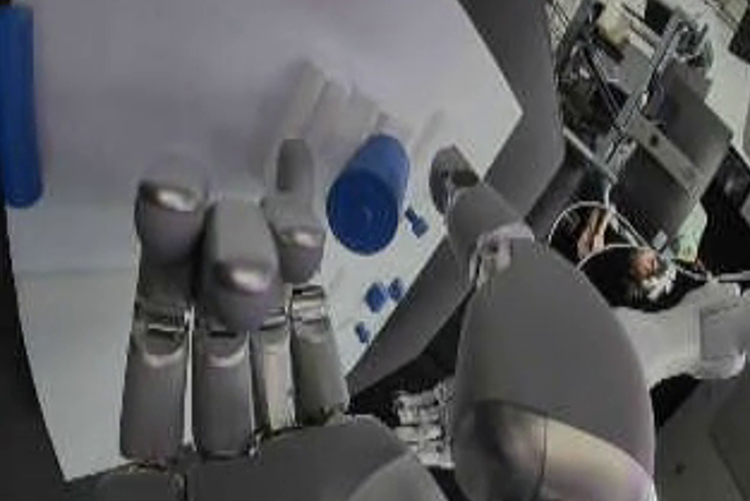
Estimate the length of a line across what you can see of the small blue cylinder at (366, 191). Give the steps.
Physical span ≈ 3.0 cm
Edges: (334, 181), (403, 204)
Apparent span = sqrt((403 - 334)^2 + (204 - 181)^2) = 73 px
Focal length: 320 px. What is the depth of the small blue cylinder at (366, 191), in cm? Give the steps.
Distance from the camera = focal length * physical span / apparent span = 320 * 3.0 / 73 = 13.2 cm
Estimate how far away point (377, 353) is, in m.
0.504
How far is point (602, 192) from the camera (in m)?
1.019
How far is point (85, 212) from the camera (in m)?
0.105
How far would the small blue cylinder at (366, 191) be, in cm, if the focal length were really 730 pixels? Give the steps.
Distance from the camera = focal length * physical span / apparent span = 730 * 3.0 / 73 = 30.0 cm
